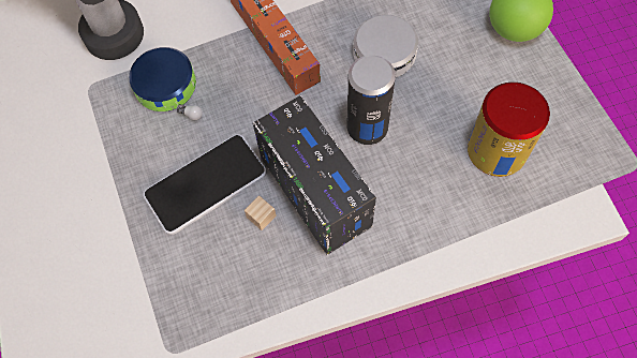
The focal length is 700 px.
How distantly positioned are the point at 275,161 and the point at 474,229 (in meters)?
0.254

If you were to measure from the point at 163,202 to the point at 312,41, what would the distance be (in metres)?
0.304

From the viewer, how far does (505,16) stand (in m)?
0.904

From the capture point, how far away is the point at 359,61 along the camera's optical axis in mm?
791

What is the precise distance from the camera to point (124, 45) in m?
0.940

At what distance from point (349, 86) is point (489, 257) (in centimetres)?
26.2

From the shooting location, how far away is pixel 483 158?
84.8 centimetres

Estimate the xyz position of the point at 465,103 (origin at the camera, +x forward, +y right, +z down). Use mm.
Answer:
(919, 192, -99)

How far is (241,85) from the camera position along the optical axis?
36.97 inches

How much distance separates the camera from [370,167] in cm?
88.6

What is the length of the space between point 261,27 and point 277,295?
0.352 meters

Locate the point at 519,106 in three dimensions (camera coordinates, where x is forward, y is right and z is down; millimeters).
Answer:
(790, 224, -81)

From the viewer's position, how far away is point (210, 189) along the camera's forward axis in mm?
871

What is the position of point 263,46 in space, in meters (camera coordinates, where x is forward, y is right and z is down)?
(0.952, -0.076, -0.182)

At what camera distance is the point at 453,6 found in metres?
0.980

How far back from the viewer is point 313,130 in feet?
2.623
